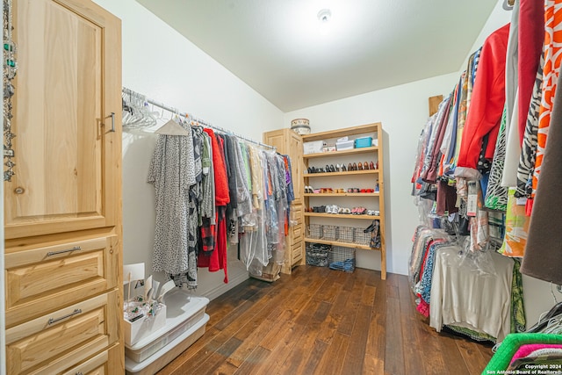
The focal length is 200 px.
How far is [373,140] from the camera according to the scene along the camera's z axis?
2650 mm

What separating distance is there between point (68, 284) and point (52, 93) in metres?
0.74

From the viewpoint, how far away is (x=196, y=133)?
4.75 feet

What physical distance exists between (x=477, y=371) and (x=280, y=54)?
277cm

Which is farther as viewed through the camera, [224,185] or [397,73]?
[397,73]

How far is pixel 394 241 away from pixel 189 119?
2746 mm

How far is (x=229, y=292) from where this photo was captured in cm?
216

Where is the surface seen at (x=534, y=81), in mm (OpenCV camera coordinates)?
(667, -280, 531)

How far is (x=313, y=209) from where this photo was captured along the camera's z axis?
9.78ft

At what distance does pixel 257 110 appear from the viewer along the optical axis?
2.78 m

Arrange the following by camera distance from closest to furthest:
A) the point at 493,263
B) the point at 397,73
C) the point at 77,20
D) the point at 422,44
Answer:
the point at 77,20
the point at 493,263
the point at 422,44
the point at 397,73

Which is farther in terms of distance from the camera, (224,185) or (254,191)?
(254,191)

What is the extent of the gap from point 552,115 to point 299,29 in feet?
5.94

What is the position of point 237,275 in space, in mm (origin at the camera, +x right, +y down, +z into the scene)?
(-507, 1025, 2354)

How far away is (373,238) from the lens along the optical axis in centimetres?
247

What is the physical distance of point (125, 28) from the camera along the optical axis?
4.61ft

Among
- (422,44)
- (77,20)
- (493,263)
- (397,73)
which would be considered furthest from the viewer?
(397,73)

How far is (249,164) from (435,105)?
2.24m

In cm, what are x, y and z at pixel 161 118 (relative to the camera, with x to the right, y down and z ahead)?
(-97, -55, 162)

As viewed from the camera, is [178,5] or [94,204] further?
[178,5]

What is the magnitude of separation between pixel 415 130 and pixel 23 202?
10.7ft

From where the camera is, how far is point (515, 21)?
25.1 inches

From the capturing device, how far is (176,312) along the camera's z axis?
4.53 ft
